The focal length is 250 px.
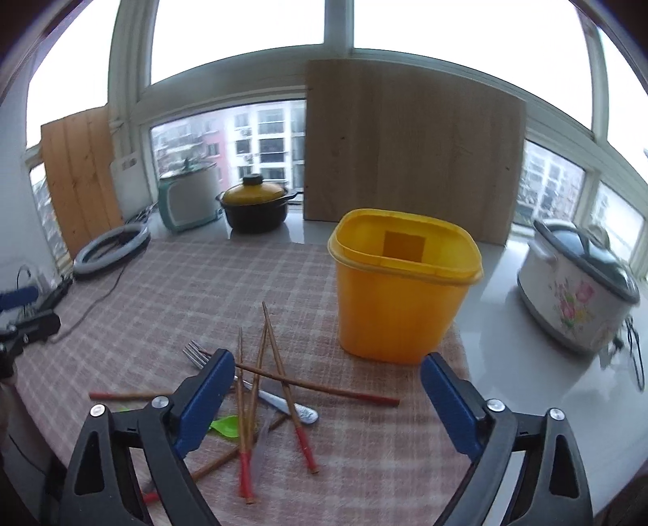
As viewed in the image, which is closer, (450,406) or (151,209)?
(450,406)

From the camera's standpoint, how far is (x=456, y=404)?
0.227ft

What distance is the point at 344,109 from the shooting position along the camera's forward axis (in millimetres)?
457

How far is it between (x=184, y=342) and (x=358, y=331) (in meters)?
0.227

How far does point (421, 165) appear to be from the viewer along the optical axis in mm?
491

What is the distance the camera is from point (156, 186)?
28.26 inches

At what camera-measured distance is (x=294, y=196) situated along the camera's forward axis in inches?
20.71

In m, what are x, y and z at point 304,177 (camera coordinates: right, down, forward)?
(-0.050, -0.245, 0.550)

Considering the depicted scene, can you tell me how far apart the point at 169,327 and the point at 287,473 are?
10.07 inches

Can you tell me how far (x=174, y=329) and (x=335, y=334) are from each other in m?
0.228

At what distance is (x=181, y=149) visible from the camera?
649mm

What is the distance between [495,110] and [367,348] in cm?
60.7

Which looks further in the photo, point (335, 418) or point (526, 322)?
point (526, 322)

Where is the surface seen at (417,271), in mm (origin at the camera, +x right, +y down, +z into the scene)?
(70, -8, 182)

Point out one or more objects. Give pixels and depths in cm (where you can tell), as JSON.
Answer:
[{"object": "open yellow plastic tub", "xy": [401, 287], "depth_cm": 19.7}, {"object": "metal fork", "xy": [198, 355], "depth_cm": 27.2}, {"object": "floral cooker", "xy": [579, 295]}, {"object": "green plastic pick", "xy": [224, 425], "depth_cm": 20.2}]

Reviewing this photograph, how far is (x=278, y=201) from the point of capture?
1.661ft

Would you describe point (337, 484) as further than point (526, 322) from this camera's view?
No

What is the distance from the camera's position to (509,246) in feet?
1.783
